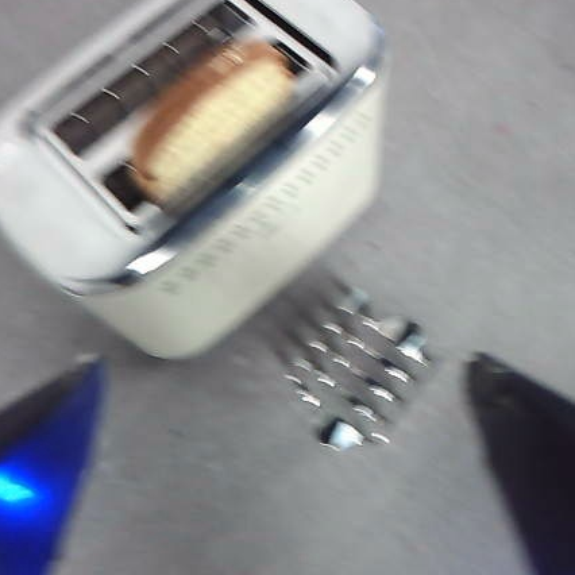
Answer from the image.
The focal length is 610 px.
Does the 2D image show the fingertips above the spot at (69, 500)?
Yes.
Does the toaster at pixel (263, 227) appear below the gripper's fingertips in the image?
No.
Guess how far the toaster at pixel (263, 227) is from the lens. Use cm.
Estimated at 38.5 cm.
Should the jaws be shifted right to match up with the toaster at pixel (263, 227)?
no
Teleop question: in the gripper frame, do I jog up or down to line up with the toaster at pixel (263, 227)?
You'd move down.
